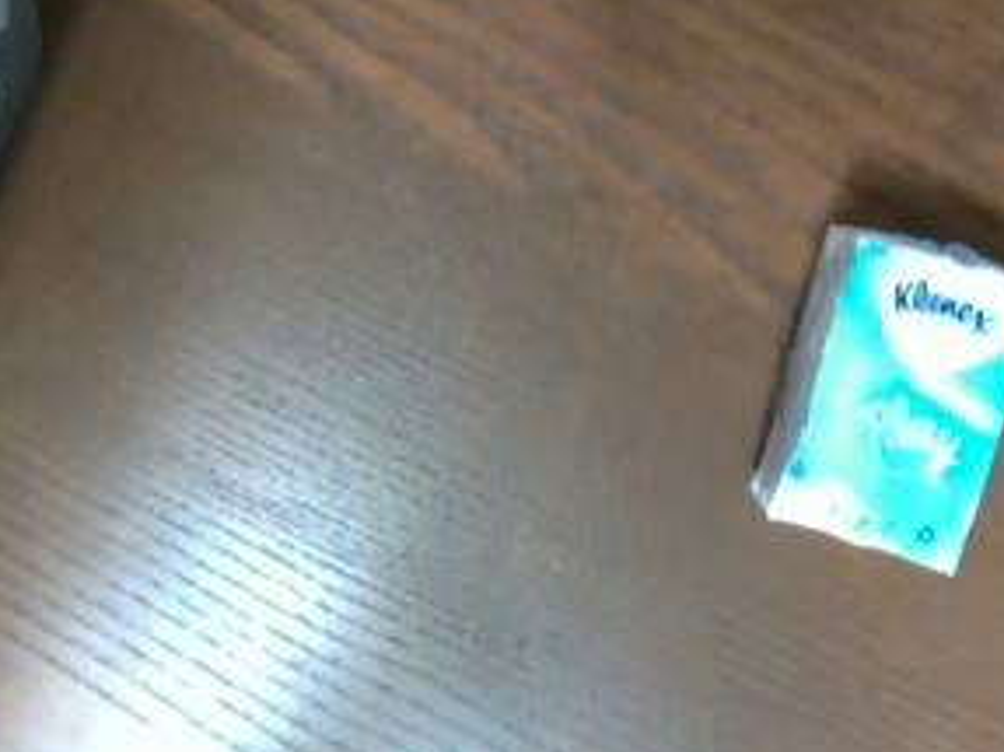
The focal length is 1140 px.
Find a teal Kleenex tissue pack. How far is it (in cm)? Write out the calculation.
Pixel: (921, 316)
Edge pixels: (850, 539), (943, 246)
Apparent span = √((943 - 850)² + (539 - 246)²) = 307 px
Real span ≈ 7.4 cm
Depth = focal length × real span / apparent span = 1140 × 7.4 / 307 = 27.5 cm
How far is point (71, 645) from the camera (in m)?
0.319
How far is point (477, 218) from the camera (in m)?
0.303
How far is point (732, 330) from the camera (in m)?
0.304
